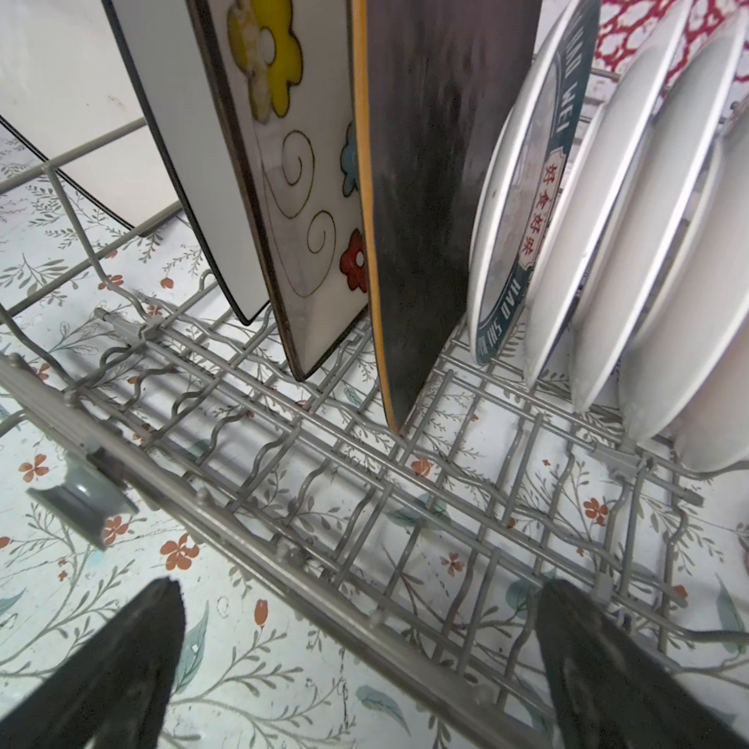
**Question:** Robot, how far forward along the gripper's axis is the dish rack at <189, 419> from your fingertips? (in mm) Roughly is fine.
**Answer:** 143

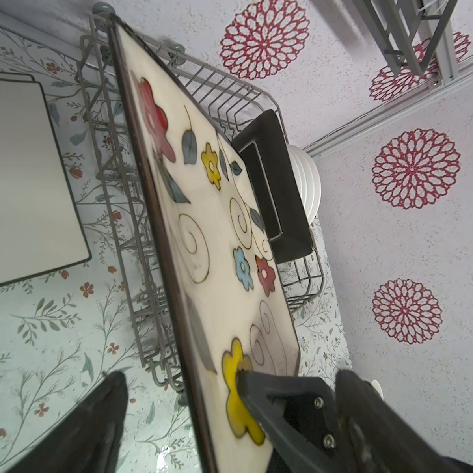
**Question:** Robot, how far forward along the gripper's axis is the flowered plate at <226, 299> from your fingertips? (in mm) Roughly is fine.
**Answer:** 59

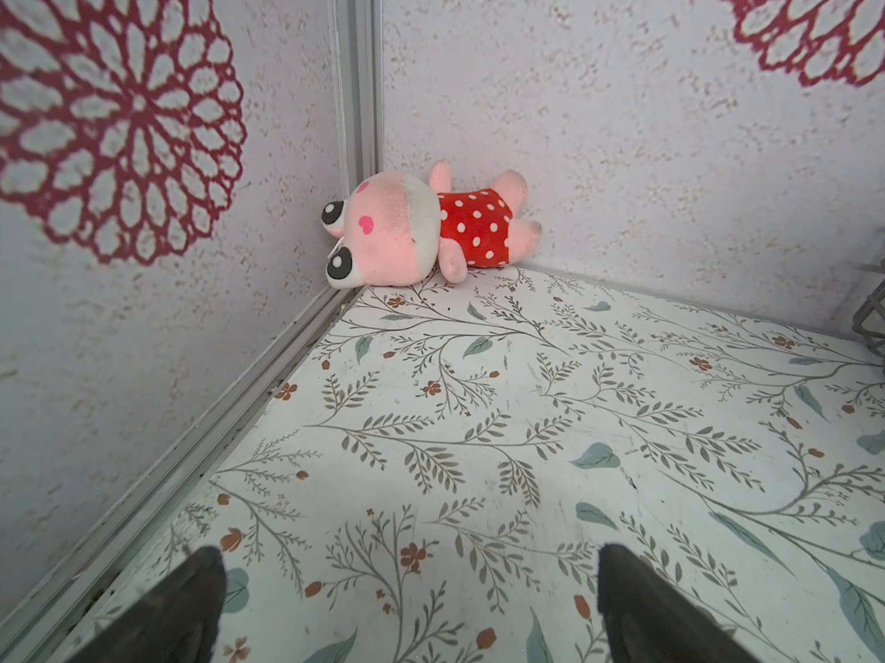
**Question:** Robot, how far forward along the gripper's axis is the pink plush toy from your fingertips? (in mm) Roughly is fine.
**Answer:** 285

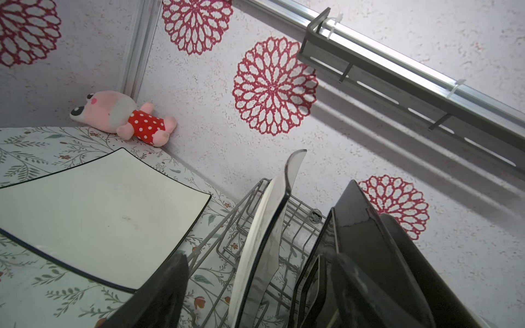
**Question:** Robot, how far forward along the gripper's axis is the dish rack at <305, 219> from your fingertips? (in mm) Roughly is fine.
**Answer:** 279

